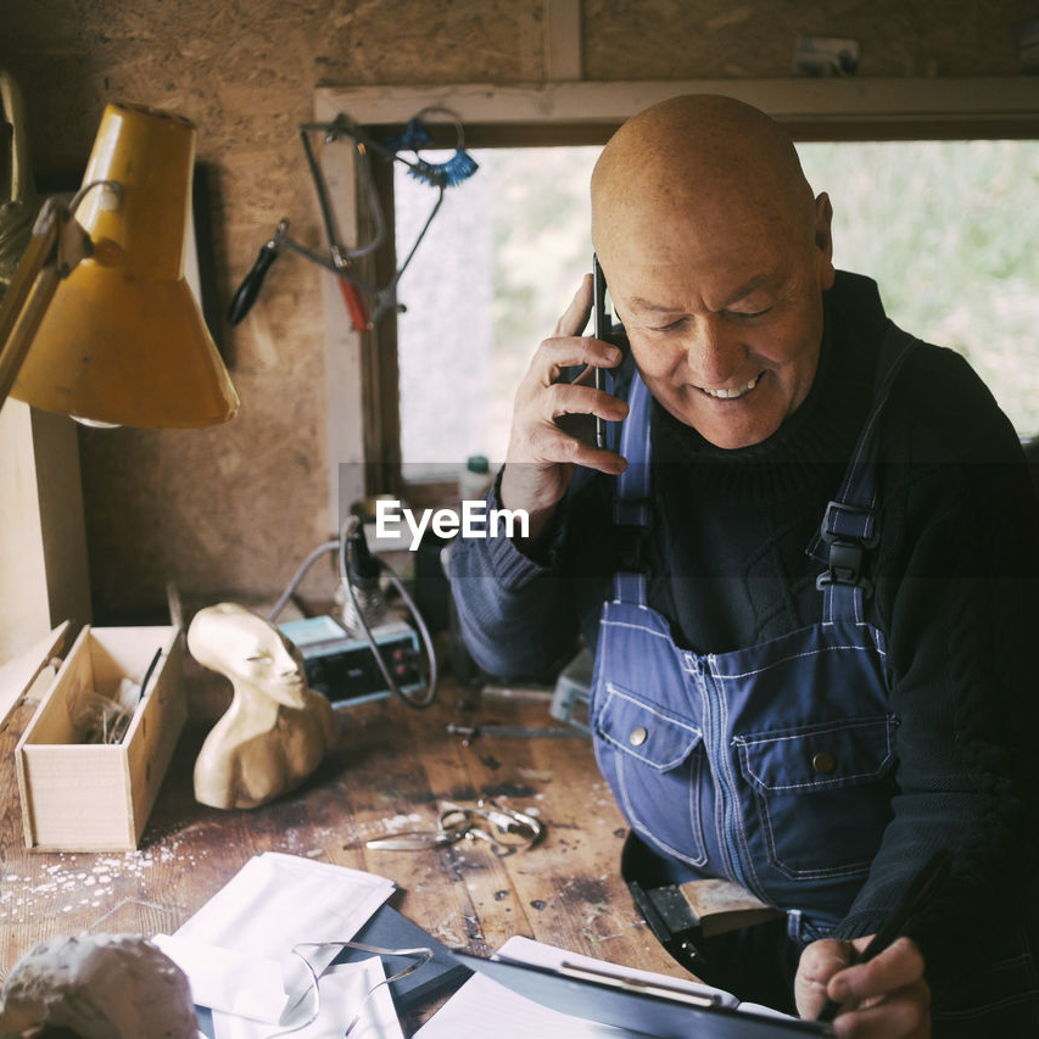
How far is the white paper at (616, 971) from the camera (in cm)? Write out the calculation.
Edges: (503, 946), (738, 1001)
Actual size across the line of sight ≈ 26.8 cm
Size in the image = sqrt((738 - 503)^2 + (1001 - 946)^2) = 241 px
Focal length ≈ 1040 px
Distance = focal length * actual size / size in the image = 1040 * 26.8 / 241 = 115.7 cm
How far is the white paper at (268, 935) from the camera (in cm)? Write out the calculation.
Edges: (196, 1004), (359, 870)
Actual size across the line of sight ≈ 24.5 cm
Size in the image = sqrt((359 - 196)^2 + (1004 - 870)^2) = 211 px
Distance = focal length * actual size / size in the image = 1040 * 24.5 / 211 = 120.8 cm
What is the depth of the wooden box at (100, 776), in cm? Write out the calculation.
Edges: (141, 627), (56, 852)
Actual size across the line of sight ≈ 31.1 cm
Size in the image = sqrt((141 - 56)^2 + (852 - 627)^2) = 241 px
Distance = focal length * actual size / size in the image = 1040 * 31.1 / 241 = 134.2 cm
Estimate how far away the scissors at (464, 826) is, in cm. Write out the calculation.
Edges: (367, 840), (536, 845)
Actual size across the line of sight ≈ 23.2 cm
Size in the image = sqrt((536 - 367)^2 + (845 - 840)^2) = 169 px
Distance = focal length * actual size / size in the image = 1040 * 23.2 / 169 = 142.8 cm
